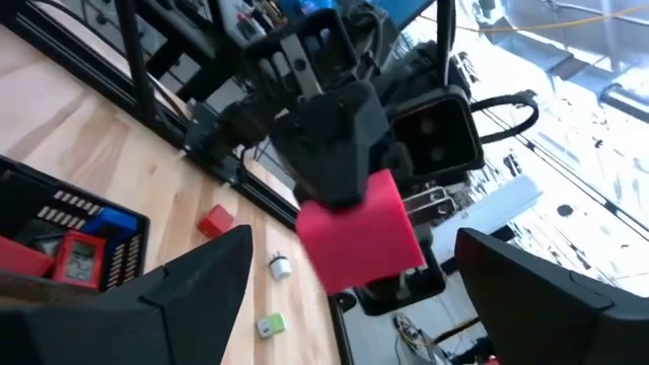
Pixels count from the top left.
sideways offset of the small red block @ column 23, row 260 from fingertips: Left 27 centimetres
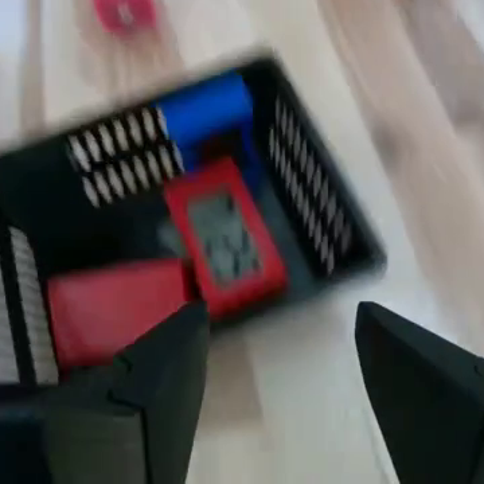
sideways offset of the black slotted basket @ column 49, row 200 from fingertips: Left 10 centimetres
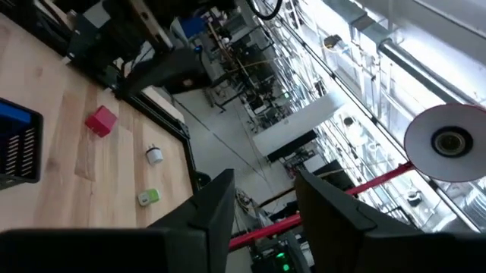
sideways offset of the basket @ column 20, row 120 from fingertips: Left 29 centimetres
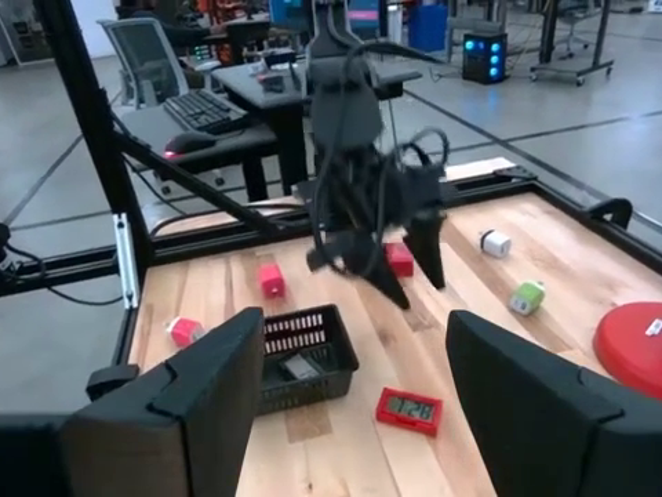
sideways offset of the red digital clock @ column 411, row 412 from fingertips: Right 9 centimetres
